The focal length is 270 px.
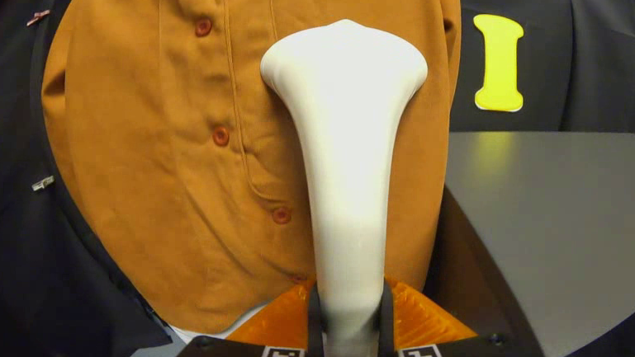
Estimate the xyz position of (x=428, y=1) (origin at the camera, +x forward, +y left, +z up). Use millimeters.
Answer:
(141, -75, 146)

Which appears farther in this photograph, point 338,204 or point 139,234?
point 139,234

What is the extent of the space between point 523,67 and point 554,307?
2.626 ft

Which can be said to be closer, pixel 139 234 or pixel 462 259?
pixel 462 259

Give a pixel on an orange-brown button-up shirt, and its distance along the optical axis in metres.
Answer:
[165, 105], 0.188 metres

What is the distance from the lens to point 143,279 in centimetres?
24.6

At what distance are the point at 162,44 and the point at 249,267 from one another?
236mm

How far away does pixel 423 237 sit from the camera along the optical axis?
20.9cm

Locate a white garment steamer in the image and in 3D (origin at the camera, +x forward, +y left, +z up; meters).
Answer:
(347, 131), at (0.117, -0.013, 0.024)

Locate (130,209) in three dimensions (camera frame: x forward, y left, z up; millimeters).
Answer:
(221, 188, -38)

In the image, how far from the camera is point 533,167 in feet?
0.665

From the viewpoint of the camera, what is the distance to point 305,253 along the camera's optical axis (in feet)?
0.743

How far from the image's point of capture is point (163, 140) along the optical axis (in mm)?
200

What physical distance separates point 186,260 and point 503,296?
0.268m

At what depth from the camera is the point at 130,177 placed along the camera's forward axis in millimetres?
211

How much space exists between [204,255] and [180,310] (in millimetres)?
119

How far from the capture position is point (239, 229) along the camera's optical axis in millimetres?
222

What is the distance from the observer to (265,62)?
0.163 m

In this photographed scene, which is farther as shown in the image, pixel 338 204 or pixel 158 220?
pixel 158 220
